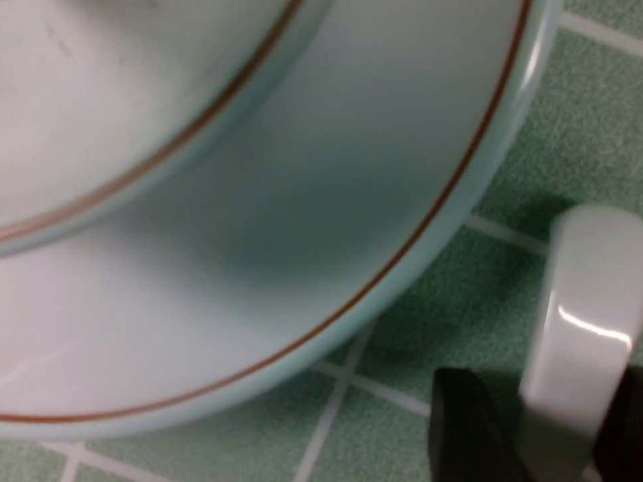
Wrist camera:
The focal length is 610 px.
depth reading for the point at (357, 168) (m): 0.103
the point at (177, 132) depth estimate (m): 0.108
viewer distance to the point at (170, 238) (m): 0.110
